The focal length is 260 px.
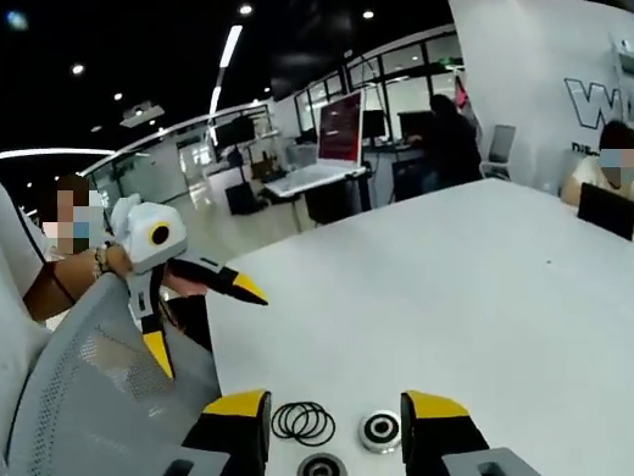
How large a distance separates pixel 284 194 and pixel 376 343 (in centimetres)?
49.1

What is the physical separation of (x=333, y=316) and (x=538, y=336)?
29.5cm

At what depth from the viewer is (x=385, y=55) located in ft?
10.86

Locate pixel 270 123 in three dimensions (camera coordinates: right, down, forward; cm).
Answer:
(-107.2, -256.2, 531.8)

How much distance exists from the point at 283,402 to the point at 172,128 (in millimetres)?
6010

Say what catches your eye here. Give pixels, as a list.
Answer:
- rings (304, 422)

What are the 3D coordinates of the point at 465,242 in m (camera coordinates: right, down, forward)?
(0.310, 0.003, 0.479)

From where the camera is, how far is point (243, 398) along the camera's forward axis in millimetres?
89

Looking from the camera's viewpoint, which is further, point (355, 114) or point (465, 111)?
point (465, 111)

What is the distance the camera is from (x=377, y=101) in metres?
3.85

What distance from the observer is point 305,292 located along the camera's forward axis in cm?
42.4

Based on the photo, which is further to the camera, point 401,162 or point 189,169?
point 189,169

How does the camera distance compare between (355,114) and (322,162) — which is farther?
(322,162)

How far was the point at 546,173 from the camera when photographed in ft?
5.13

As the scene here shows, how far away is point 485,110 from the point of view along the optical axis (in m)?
1.80

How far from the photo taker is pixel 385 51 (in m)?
3.18

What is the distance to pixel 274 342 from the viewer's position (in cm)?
32.8

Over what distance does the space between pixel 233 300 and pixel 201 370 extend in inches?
6.37
